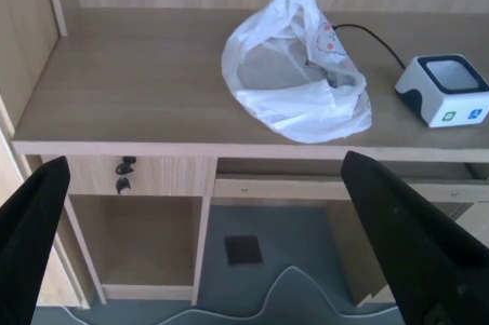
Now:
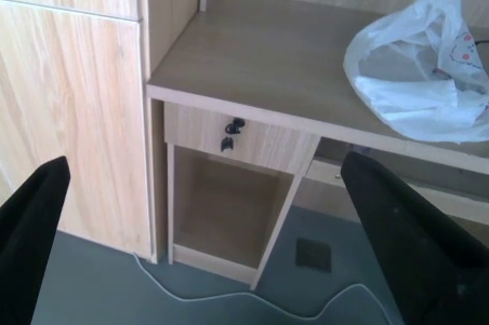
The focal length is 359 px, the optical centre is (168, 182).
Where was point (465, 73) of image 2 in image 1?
[334, 63]
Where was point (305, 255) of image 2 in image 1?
[236, 253]
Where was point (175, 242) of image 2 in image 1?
[103, 283]
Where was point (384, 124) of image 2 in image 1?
[275, 133]
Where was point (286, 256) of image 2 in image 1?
[218, 259]
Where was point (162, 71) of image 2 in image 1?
[29, 121]
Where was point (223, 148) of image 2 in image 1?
[119, 189]
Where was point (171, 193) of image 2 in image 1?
[81, 240]
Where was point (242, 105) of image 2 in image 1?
[128, 142]
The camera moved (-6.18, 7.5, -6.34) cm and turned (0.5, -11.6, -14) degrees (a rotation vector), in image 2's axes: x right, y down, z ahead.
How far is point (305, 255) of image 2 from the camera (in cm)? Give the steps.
In image 1: (236, 253)
Lens distortion: small
Corrected for the turn = (236, 253) rotated by (-0.5, 11.6, 14) degrees = (293, 285)
Parallax in y = 285 − 255 = 30 px
Pixels from centre = 285 − 182 = 103 px
Depth = (focal length × move down − pixels from centre × move ahead) / parallax = (359 × 7.5 − 103 × (-6.34)) / 30 = (2692.5 − (-653.02)) / 30 = 3345.52 / 30 = 111.5 cm
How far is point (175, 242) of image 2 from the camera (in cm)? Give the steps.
In image 1: (103, 283)
Lens distortion: small
Corrected for the turn = (103, 283) rotated by (-0.5, 11.6, 14) degrees = (153, 274)
Parallax in y = 274 − 242 = 32 px
Pixels from centre = 274 − 182 = 92 px
Depth = (focal length × move down − pixels from centre × move ahead) / parallax = (359 × 7.5 − 92 × (-6.34)) / 32 = (2692.5 − (-583.28)) / 32 = 3275.78 / 32 = 102.4 cm
